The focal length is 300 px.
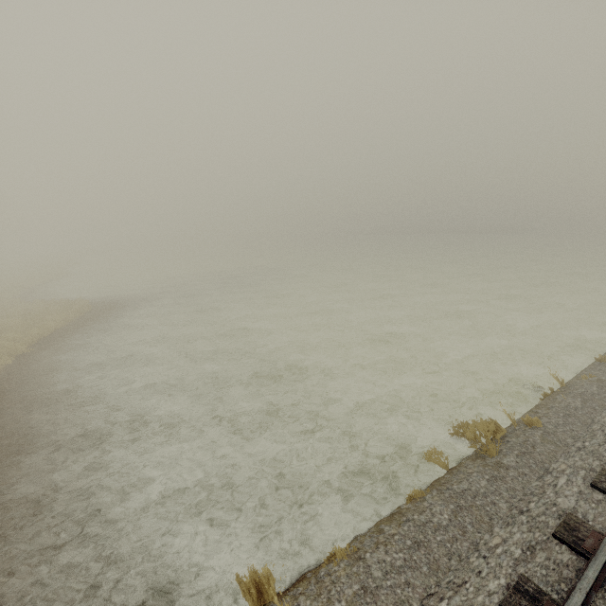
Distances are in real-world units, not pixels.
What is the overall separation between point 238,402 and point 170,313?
11.5 meters

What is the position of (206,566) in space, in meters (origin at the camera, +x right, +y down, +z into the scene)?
(-1.55, 4.26, 4.89)

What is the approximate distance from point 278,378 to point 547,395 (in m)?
7.87

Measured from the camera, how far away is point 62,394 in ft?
33.0

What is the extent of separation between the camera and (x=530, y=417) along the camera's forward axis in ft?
21.5

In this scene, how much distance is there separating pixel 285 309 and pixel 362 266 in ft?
54.2

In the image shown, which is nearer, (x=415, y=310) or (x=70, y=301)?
(x=415, y=310)

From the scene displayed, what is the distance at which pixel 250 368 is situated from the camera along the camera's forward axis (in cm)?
1152

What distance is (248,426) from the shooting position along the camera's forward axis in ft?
27.1

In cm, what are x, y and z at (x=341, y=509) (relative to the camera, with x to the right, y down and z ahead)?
(74, 398, 583)

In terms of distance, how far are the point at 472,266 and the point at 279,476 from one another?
3079 centimetres

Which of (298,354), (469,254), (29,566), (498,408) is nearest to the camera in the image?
(29,566)

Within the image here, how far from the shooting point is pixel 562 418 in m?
6.63

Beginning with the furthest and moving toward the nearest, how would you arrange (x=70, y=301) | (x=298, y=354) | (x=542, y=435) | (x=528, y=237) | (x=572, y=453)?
(x=528, y=237) → (x=70, y=301) → (x=298, y=354) → (x=542, y=435) → (x=572, y=453)

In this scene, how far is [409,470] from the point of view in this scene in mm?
6734

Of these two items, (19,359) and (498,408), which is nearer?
(498,408)

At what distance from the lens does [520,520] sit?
4449 mm

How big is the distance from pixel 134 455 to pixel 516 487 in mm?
7956

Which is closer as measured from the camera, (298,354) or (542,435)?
(542,435)

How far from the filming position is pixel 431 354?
1245cm

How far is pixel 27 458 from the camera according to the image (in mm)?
7254
